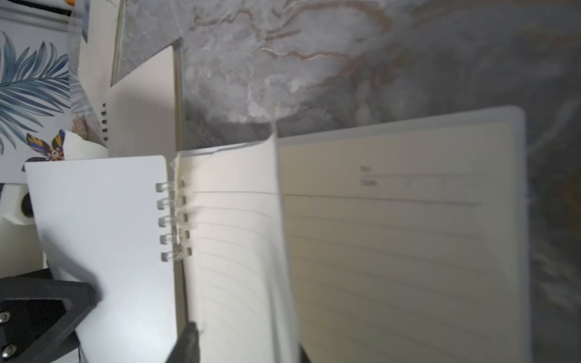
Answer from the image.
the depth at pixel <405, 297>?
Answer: 4.0 in
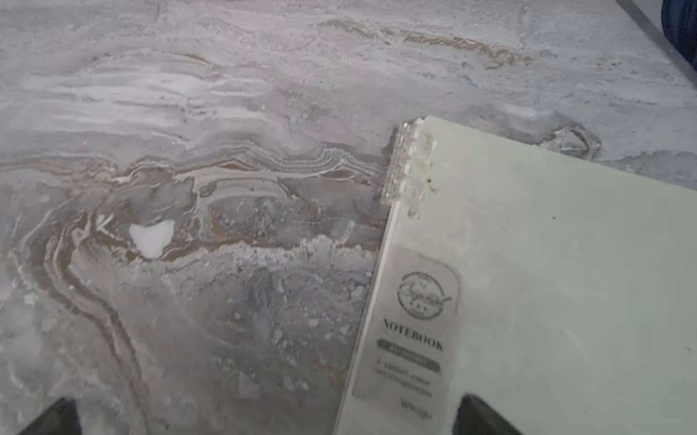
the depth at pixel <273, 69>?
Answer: 8.8 in
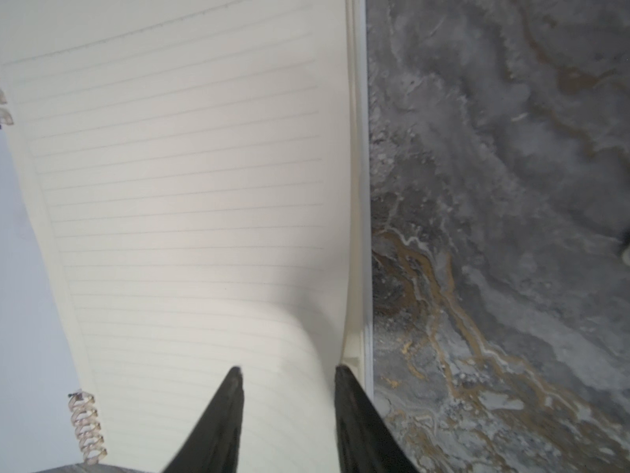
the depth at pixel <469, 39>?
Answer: 3.7 in
